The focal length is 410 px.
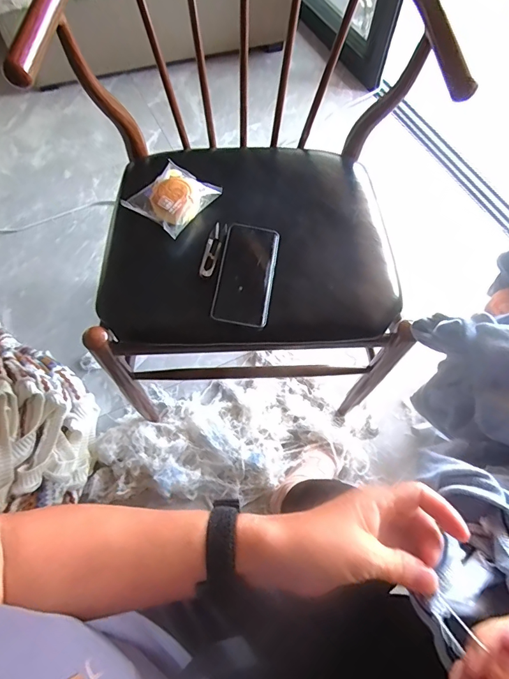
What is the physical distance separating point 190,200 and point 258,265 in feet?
0.462

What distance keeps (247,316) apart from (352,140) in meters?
0.380

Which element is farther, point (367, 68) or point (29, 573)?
point (367, 68)

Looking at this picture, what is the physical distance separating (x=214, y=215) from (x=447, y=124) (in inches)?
53.91

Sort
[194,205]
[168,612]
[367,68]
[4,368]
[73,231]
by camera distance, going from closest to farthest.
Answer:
[168,612] → [194,205] → [4,368] → [73,231] → [367,68]

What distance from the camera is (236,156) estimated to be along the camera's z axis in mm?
726

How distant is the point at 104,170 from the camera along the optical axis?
1228 mm

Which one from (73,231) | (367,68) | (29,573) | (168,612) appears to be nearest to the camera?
(29,573)

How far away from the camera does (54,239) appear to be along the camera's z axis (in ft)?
3.644

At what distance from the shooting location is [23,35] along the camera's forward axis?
43.9 centimetres

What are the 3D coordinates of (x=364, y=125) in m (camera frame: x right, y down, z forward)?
(0.177, -0.344, 0.660)

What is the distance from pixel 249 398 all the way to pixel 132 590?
25.26 inches

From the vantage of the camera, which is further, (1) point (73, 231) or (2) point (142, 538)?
(1) point (73, 231)

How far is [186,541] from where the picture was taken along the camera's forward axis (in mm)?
288

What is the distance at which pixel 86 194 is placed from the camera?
1.189 metres

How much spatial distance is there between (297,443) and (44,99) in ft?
4.350

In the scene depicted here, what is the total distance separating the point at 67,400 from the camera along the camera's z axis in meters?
0.833

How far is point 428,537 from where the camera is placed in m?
0.301

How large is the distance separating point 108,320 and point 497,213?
1040 millimetres

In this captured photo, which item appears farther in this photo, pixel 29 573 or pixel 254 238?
pixel 254 238

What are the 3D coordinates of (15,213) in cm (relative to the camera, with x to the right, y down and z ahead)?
(-67.2, -35.4, 115.3)

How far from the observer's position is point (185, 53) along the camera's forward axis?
62.5cm

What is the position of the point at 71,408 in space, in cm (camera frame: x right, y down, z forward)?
(-37.3, 14.1, 83.3)
